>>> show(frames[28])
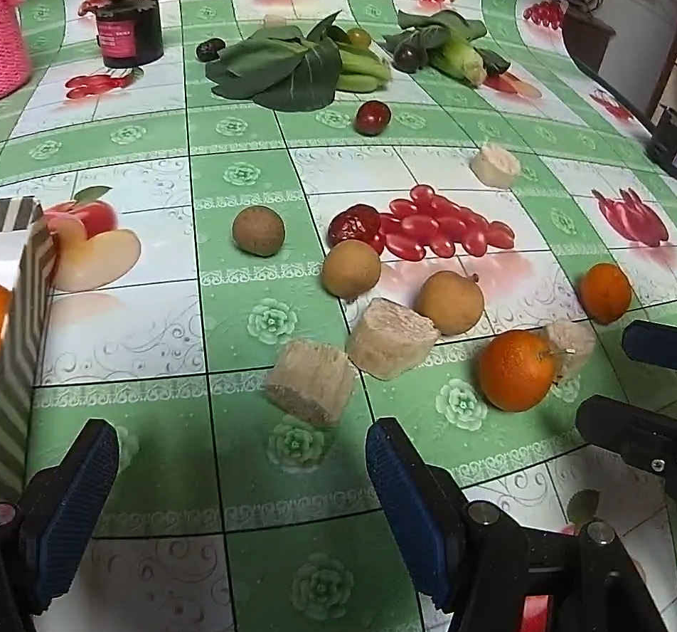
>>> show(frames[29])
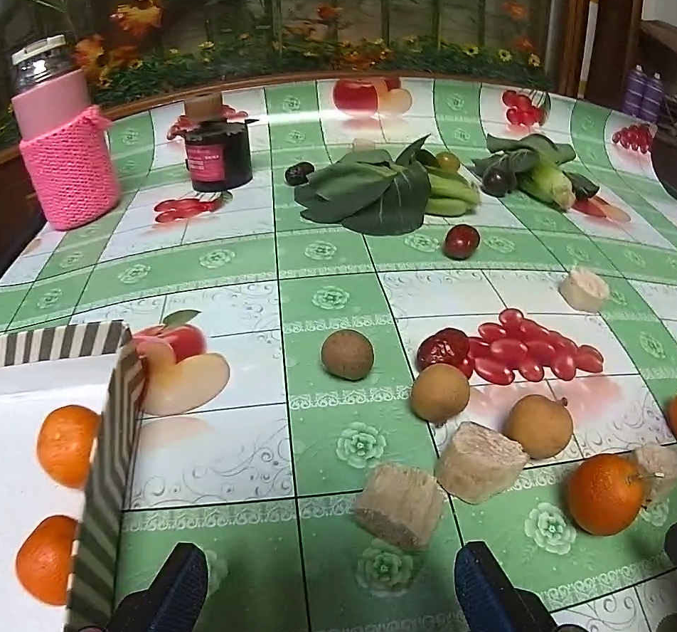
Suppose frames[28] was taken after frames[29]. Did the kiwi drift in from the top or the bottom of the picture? The bottom.
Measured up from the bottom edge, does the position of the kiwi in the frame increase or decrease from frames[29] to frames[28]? Increase.
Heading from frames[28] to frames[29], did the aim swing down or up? Up.
